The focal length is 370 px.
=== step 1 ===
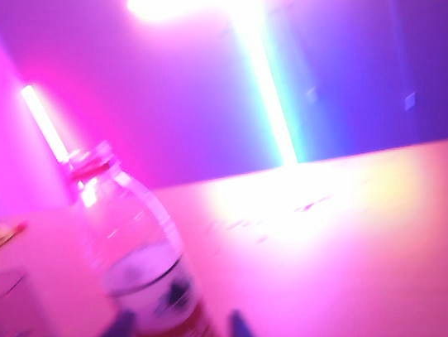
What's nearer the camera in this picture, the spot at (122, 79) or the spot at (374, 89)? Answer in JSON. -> {"answer": "spot at (374, 89)"}
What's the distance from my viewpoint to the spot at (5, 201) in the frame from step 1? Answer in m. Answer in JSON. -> {"answer_m": 2.25}
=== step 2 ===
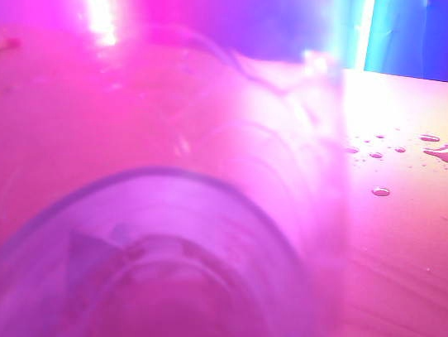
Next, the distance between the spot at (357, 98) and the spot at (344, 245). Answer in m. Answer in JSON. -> {"answer_m": 0.25}
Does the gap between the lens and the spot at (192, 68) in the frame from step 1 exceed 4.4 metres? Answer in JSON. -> {"answer": false}
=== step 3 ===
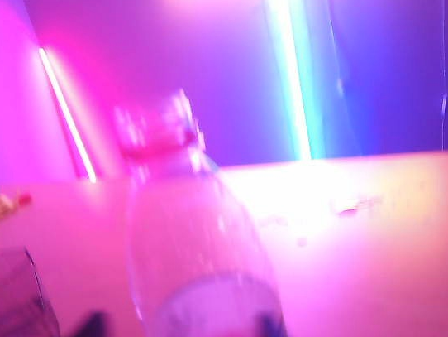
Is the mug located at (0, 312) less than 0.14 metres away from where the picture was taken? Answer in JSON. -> {"answer": false}
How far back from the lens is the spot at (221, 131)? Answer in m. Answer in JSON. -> {"answer_m": 2.06}
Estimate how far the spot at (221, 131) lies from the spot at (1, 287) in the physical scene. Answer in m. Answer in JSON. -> {"answer_m": 1.77}
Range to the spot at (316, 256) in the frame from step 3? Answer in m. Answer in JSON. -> {"answer_m": 0.43}
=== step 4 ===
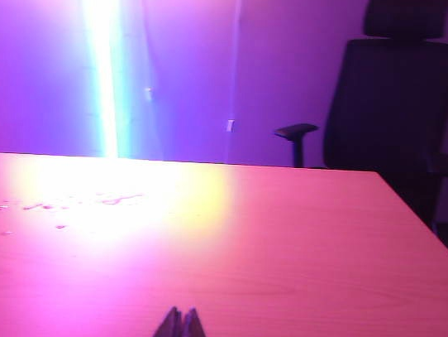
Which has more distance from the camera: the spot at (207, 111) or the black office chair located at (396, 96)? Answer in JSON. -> {"answer": "spot at (207, 111)"}
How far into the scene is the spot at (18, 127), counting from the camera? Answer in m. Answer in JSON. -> {"answer_m": 1.90}
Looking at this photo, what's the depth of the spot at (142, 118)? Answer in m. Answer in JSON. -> {"answer_m": 1.85}
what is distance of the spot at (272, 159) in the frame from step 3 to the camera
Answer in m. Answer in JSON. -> {"answer_m": 1.99}
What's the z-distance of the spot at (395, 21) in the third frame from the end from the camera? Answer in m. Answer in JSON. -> {"answer_m": 1.46}
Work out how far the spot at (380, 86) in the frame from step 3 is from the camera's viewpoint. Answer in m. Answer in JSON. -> {"answer_m": 1.63}
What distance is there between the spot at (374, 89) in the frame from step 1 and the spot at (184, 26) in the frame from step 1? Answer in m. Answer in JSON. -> {"answer_m": 0.95}
